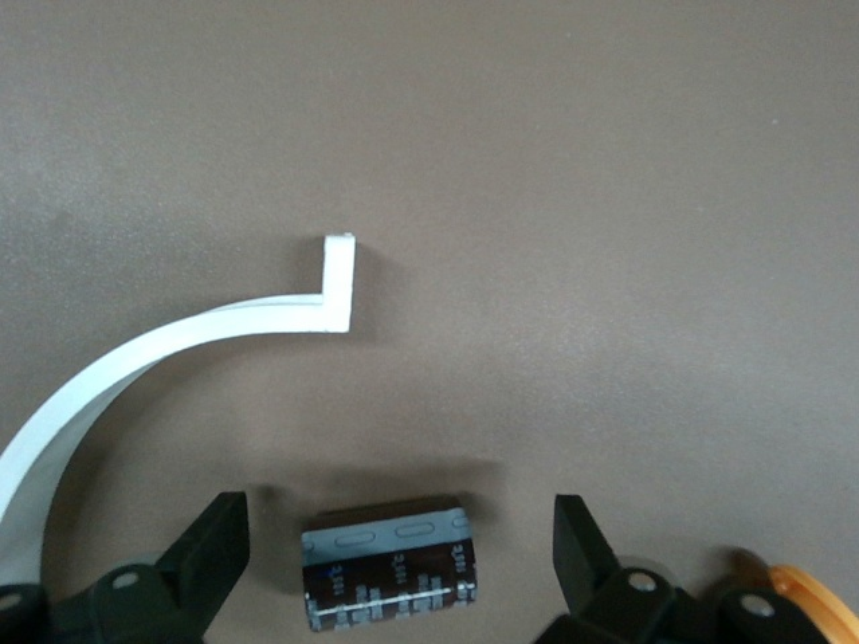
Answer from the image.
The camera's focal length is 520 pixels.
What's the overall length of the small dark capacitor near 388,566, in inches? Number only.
1.8

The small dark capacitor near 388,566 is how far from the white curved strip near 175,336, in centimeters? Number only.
8.0

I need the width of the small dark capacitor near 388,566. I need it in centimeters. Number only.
2.9

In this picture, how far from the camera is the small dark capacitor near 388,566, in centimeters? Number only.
13.5

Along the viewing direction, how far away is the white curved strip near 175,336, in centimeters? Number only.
12.7

